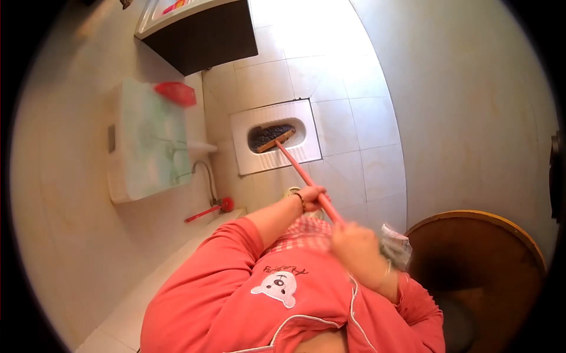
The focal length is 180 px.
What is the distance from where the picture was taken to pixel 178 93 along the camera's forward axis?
608mm

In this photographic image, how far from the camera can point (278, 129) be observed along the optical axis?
132.4 cm

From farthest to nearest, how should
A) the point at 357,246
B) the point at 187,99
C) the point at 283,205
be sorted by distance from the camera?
1. the point at 187,99
2. the point at 283,205
3. the point at 357,246

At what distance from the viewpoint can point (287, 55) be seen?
1203 millimetres

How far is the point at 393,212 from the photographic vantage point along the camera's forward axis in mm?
1336

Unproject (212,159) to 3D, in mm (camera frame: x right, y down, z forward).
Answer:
(-565, -140, 1304)

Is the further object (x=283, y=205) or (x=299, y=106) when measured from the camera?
(x=299, y=106)

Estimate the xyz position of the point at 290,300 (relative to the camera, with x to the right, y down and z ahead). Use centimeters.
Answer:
(0.4, 13.2, 16.4)

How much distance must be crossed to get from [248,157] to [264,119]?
0.30m

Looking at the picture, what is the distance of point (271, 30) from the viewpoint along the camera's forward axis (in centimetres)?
116.3

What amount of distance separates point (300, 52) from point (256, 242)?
1.44 m

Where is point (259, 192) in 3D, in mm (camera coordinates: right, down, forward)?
(-203, 109, 1327)

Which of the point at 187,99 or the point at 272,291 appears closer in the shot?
the point at 272,291

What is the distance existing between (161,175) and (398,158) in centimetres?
156.2

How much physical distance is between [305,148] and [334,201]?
456 millimetres

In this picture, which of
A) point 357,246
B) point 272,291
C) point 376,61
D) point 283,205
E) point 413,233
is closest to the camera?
point 272,291

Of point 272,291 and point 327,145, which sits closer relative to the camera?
point 272,291

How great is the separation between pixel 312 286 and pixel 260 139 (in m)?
1.23

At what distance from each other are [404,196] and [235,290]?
5.163ft

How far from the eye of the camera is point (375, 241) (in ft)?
0.90

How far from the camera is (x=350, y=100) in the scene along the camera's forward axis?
1.26m

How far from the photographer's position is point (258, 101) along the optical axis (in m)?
1.27

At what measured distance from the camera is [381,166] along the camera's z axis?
1303 mm
